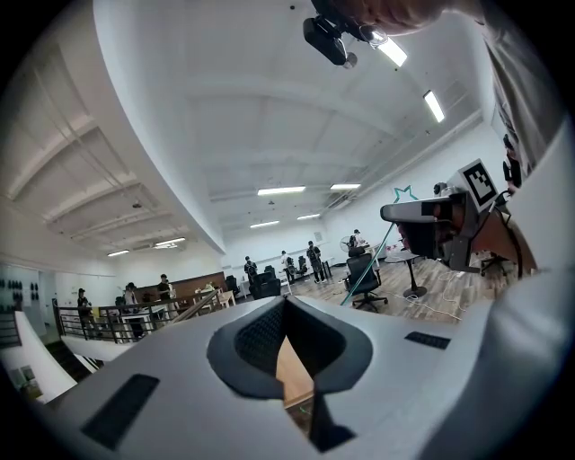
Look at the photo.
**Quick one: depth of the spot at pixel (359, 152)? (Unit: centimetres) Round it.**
348 centimetres.

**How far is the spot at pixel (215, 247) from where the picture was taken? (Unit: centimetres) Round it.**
362 centimetres.

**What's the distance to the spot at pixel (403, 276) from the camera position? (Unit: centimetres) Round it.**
244 centimetres.

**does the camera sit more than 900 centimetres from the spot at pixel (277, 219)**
No.

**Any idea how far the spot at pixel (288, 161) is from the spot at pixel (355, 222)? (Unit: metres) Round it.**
3.84 metres.

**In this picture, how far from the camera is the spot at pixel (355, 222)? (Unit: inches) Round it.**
211 inches.

